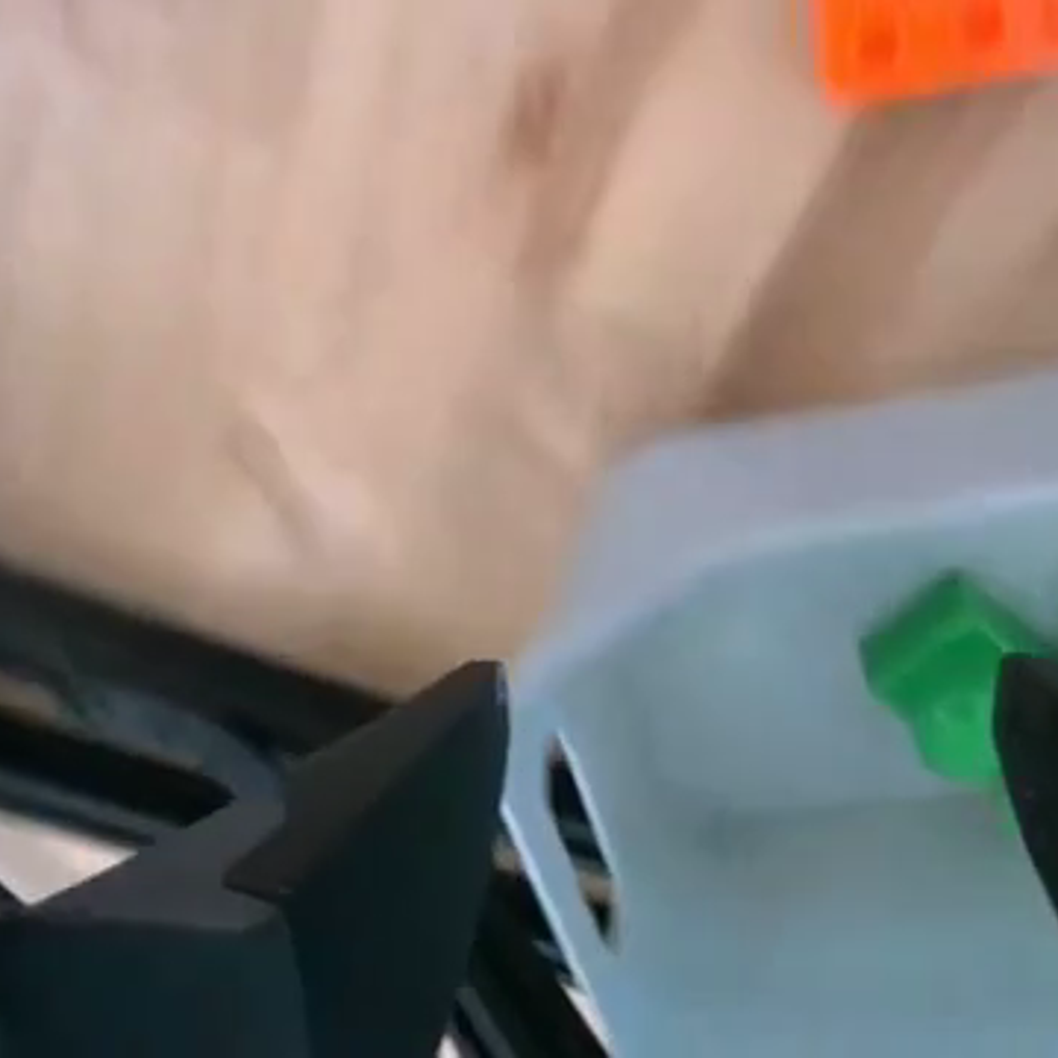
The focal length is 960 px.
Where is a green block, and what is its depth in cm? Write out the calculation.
Location: (938, 645)
Opposite edges: (911, 728), (1019, 620)
Size in pixels = √((1019 − 911)² + (728 − 620)²) = 153 px
True size ≈ 3.7 cm
Distance = focal length × true size / size in pixels = 960 × 3.7 / 153 = 23.2 cm
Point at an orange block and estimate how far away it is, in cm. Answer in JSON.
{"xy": [906, 48], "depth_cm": 15.3}
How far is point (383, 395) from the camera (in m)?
0.211
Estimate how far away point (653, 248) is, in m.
0.193
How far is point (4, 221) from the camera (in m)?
0.190
